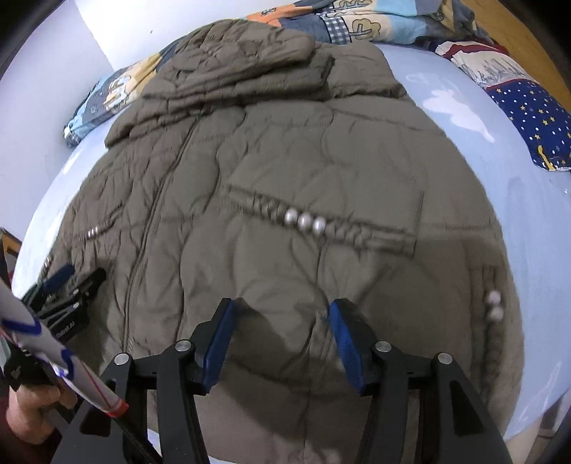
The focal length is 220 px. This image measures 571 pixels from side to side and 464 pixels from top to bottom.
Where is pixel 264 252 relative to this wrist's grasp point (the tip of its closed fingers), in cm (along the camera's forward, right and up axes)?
(0.1, -1.1, 3.3)

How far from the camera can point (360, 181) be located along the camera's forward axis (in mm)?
135

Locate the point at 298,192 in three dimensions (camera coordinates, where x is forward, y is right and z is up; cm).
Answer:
(14.0, 1.1, 3.5)

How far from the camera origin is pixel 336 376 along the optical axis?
0.327 ft

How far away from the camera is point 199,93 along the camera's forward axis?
20.8 centimetres

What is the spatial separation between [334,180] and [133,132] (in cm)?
32.3

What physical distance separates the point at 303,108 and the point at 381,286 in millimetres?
184

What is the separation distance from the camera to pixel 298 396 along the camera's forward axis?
98mm

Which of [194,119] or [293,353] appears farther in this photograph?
[194,119]

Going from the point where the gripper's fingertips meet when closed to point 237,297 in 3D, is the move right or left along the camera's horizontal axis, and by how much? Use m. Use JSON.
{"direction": "left", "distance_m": 0.027}

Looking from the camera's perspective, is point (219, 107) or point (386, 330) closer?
point (386, 330)

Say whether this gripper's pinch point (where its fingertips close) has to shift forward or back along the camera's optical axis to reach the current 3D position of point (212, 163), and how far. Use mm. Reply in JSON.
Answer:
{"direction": "forward", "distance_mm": 47}

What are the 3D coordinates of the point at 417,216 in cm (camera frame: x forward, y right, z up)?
(11.6, 8.4, 1.9)

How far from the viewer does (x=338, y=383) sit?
0.319 ft

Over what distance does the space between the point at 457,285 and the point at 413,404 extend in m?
0.069

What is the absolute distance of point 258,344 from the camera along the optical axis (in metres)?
0.111

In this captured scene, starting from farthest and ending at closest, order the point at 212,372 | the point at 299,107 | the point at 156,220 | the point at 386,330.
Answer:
1. the point at 299,107
2. the point at 156,220
3. the point at 386,330
4. the point at 212,372

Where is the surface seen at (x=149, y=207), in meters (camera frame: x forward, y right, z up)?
(0.174, -0.122, 0.036)

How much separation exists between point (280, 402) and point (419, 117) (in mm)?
254

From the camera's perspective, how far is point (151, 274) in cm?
14.3

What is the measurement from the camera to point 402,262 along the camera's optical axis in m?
0.109

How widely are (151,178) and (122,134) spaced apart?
184 mm

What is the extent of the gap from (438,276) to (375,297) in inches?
1.51

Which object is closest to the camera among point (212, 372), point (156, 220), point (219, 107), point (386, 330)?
point (212, 372)

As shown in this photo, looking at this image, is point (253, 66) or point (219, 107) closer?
point (253, 66)

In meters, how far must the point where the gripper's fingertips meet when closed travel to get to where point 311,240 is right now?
0.044

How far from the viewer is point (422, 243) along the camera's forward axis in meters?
0.109
